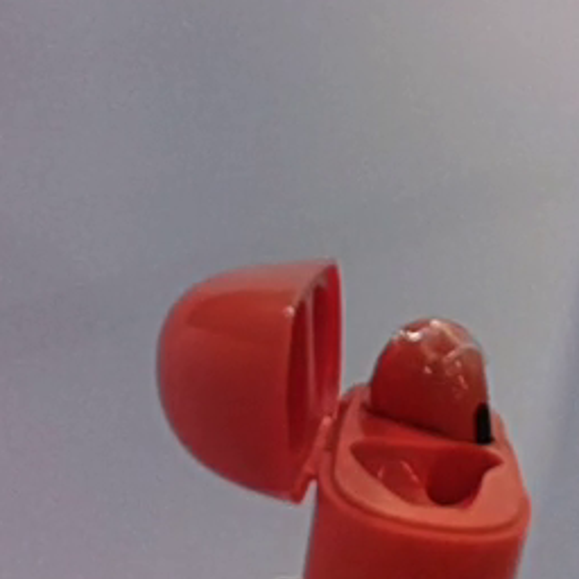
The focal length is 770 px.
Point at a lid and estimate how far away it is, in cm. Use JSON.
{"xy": [247, 365], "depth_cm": 8.1}
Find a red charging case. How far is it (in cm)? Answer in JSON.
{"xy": [419, 528], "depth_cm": 6.7}
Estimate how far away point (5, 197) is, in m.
0.585
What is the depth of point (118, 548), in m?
0.554
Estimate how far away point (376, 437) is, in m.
0.079
